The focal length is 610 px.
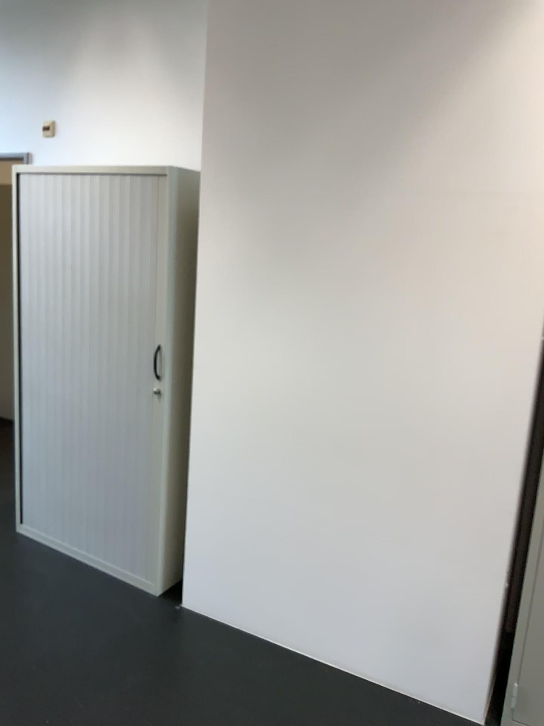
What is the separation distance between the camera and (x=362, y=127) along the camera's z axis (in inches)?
81.5

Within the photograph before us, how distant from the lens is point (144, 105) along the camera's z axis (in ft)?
10.1

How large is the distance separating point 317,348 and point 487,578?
991mm

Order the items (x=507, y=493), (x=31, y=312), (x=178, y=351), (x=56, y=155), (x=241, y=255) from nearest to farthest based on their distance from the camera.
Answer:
1. (x=507, y=493)
2. (x=241, y=255)
3. (x=178, y=351)
4. (x=31, y=312)
5. (x=56, y=155)

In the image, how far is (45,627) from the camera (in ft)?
8.11

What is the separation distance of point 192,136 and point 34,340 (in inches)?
50.7

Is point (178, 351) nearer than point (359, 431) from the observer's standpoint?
No

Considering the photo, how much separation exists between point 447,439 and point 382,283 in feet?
1.91

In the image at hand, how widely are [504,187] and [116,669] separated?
218cm

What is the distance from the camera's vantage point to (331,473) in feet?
7.57

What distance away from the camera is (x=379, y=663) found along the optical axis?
2.31 metres

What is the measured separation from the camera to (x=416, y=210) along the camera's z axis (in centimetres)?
202

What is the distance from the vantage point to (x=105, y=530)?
2.93 meters

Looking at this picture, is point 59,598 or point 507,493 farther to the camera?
point 59,598

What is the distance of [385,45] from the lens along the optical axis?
2002 millimetres

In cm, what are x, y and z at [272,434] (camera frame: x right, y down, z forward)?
(0, 31, 241)

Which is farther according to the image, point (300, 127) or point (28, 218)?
point (28, 218)

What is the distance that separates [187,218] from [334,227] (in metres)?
0.64

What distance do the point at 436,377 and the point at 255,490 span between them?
89 centimetres

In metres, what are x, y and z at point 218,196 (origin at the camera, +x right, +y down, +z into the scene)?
(-0.21, -0.63, 2.38)

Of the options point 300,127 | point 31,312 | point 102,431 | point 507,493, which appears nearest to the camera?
point 507,493

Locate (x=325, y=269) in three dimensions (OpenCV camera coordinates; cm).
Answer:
(20, -31, 221)

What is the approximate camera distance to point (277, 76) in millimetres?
2189
